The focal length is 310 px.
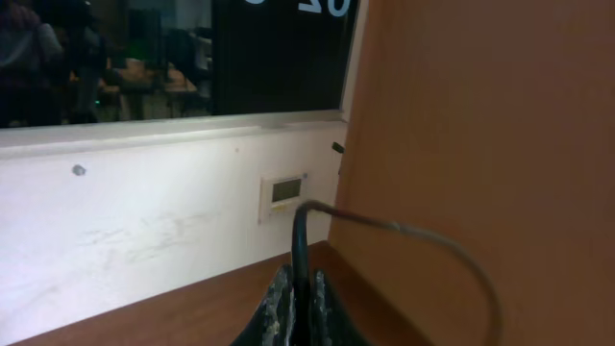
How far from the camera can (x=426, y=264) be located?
2.237 feet

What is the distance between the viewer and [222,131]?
641mm

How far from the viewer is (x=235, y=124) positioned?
68.1cm

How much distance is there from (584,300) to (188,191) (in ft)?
2.267

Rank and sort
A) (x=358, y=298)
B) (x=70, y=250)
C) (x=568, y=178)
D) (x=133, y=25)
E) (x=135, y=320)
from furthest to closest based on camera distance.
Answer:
(x=358, y=298)
(x=135, y=320)
(x=70, y=250)
(x=133, y=25)
(x=568, y=178)

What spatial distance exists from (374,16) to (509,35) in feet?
1.040

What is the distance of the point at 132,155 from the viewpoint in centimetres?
54.9

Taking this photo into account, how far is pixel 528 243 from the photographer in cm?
50.5

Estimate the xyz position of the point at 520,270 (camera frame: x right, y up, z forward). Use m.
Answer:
(0.363, -0.167, 0.521)

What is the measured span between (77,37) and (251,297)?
612 mm

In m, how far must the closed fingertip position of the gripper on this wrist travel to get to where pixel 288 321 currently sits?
0.031

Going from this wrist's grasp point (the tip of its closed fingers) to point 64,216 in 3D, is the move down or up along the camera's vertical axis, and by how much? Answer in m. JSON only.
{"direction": "down", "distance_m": 0.043}

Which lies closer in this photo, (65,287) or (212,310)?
(65,287)

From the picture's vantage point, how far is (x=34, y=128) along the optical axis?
492mm

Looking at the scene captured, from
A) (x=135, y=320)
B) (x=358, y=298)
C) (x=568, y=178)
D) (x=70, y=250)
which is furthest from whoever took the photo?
(x=358, y=298)

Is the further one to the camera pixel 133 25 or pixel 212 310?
pixel 212 310

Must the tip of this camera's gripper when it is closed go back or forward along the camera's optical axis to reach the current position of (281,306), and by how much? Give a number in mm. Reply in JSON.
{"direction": "back", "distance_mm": 26}

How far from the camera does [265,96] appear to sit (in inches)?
27.88

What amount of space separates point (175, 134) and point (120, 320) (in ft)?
1.336

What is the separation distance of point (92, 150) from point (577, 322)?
0.804 m

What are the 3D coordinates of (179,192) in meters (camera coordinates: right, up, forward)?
(-0.255, -0.043, 0.630)

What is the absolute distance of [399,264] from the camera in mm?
747

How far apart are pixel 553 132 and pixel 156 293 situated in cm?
82.0

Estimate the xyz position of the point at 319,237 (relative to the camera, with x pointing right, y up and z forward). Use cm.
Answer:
(4.4, -20.2, 95.3)

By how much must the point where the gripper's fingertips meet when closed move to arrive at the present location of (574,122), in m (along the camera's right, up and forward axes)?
(0.381, 0.104, 0.343)

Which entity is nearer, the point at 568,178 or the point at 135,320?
the point at 568,178

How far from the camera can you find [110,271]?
619mm
